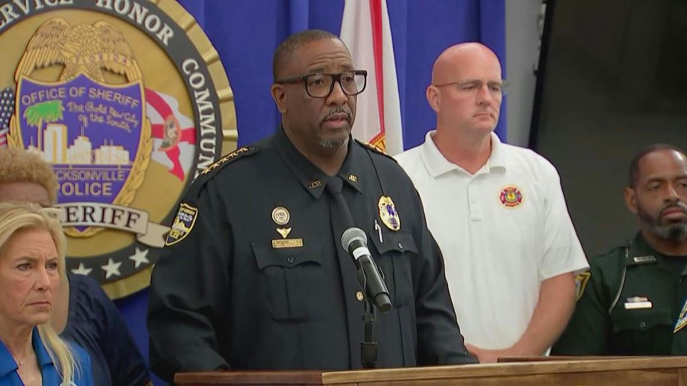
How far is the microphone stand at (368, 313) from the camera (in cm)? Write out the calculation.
Edges: (362, 270), (363, 368)
Actual span parallel to the image plane ≈ 20.9 cm
Apparent span = √((363 − 362)² + (368 − 270)²) = 98 px
Focal length ≈ 2180 px
Distance from the camera = focal length × actual span ÷ apparent span = 2180 × 20.9 ÷ 98 = 464.9 cm
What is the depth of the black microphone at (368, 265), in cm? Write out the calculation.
Edges: (349, 227), (382, 312)
Actual span parallel to the image plane ≈ 19.3 cm
Apparent span = √((382 − 349)² + (312 − 227)²) = 91 px
Distance from the camera = focal length × actual span ÷ apparent span = 2180 × 19.3 ÷ 91 = 462.4 cm
